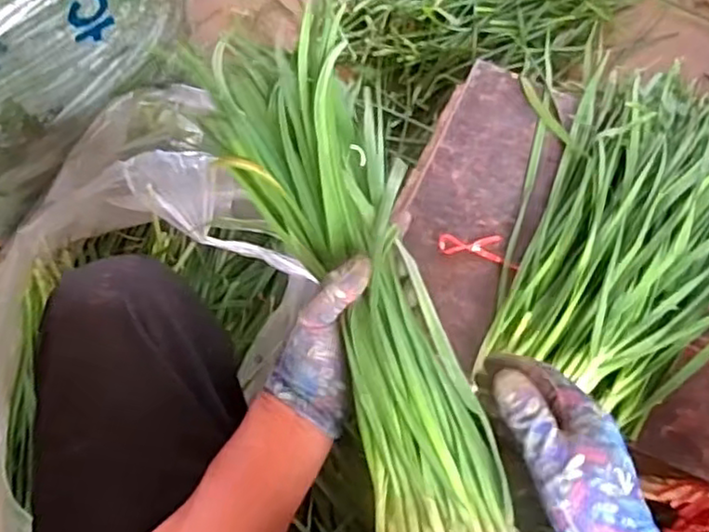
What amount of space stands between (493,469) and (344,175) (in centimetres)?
23.3

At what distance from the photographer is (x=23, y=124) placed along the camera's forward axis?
0.75m

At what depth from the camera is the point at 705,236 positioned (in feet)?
2.27

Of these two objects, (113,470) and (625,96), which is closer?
(113,470)

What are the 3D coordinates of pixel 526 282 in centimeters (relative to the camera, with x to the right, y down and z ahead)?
(17.1, 1.6, 66.2)

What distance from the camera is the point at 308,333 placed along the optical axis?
18.73 inches

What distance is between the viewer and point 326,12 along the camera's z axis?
110.2 centimetres

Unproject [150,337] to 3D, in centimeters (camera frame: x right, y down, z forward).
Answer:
(-14.5, 5.1, 48.1)

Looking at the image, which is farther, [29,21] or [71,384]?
[29,21]

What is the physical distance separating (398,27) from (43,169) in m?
0.57

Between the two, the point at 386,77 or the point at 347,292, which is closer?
the point at 347,292

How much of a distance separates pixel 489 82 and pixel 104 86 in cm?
45.1

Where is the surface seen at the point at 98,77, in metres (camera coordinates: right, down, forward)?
(-0.291, -0.214, 0.775)

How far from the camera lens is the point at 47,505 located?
0.46 metres

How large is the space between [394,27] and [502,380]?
79.4cm

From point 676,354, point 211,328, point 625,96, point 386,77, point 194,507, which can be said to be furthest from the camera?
point 386,77

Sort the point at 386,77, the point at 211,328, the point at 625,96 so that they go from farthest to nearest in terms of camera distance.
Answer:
the point at 386,77 → the point at 625,96 → the point at 211,328

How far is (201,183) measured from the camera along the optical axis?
29.69 inches

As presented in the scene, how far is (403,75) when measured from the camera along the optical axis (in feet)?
3.44

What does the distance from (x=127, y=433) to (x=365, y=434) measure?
0.537 feet

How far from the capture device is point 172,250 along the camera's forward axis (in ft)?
2.72

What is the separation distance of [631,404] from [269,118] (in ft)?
1.36

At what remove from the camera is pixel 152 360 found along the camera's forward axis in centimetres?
47.7
